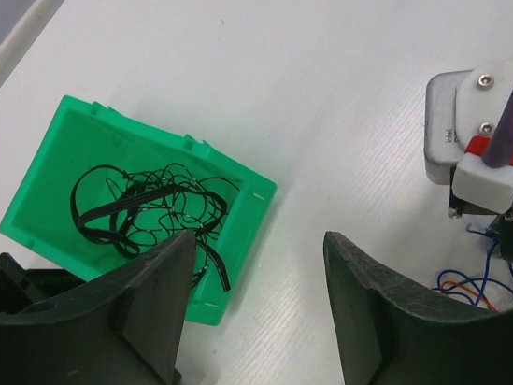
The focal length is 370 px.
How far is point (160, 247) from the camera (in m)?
0.12
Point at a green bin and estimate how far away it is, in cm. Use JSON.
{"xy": [56, 178], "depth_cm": 29.8}
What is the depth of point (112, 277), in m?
0.09
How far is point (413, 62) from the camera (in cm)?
30.8
